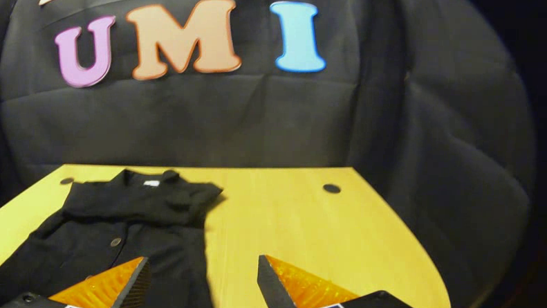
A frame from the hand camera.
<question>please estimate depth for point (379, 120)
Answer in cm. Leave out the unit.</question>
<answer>84.2</answer>
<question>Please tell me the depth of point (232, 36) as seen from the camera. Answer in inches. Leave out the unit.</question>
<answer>24.7</answer>
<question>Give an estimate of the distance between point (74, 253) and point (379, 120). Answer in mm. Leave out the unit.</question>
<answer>1018</answer>
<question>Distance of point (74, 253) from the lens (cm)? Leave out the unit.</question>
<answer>21.6</answer>
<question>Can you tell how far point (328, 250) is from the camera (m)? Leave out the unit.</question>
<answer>0.373</answer>
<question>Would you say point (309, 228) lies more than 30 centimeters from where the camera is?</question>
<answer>yes</answer>
